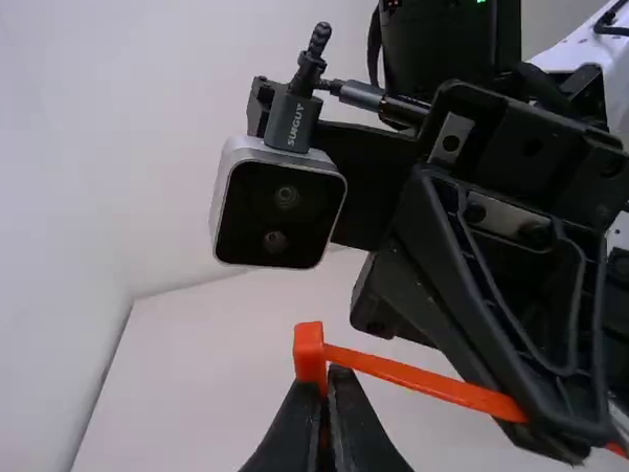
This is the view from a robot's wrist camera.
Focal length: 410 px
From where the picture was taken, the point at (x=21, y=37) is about 0.705 m away.
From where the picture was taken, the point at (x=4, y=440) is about 0.479 m away.
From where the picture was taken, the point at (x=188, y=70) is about 0.772 m away.
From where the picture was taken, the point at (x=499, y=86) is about 0.206 m away.
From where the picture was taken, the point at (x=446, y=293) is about 0.108 m away.
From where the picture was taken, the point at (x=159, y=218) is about 0.882 m away.
